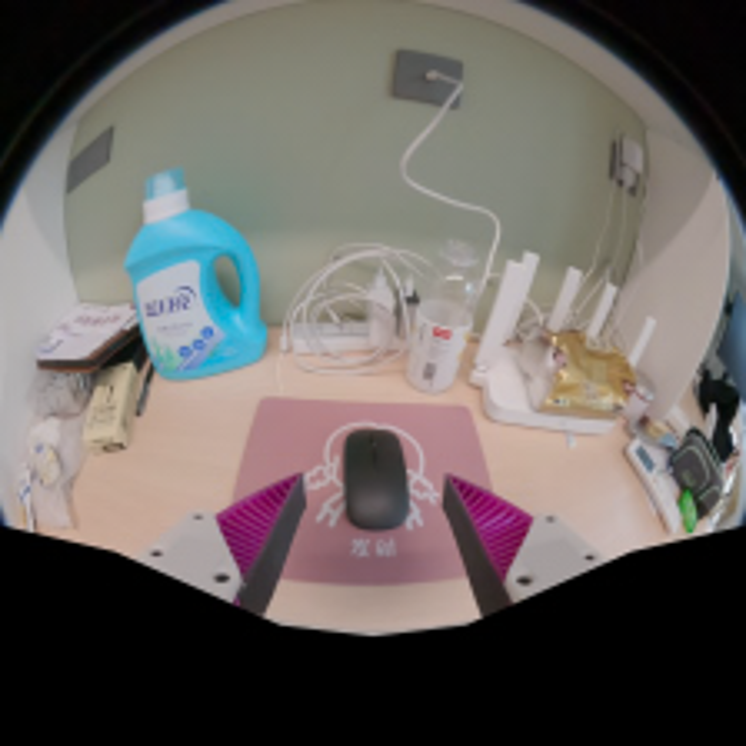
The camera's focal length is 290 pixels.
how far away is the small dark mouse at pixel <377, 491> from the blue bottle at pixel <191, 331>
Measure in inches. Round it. ~11 inches
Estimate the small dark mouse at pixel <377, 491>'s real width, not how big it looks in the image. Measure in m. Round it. ~0.05 metres
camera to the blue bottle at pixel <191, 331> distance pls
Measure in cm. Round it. ~31 centimetres
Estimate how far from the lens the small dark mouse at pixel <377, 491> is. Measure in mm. ~236 millimetres
